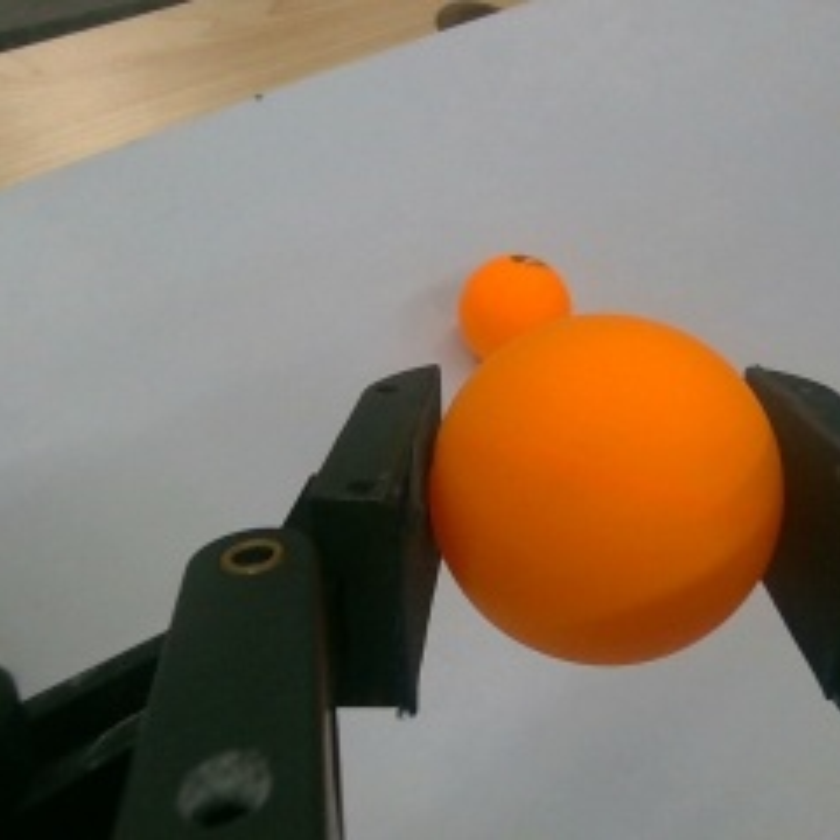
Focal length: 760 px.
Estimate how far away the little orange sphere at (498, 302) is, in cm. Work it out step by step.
Real span ≈ 3.7 cm
Opposite edges: (458, 324), (554, 274)
Span in the image = √((554 - 458)² + (324 - 274)²) = 108 px
Depth = focal length × real span / span in the image = 760 × 3.7 / 108 = 26.0 cm
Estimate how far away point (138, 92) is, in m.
0.347
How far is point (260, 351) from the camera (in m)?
0.267
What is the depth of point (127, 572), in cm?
22.2
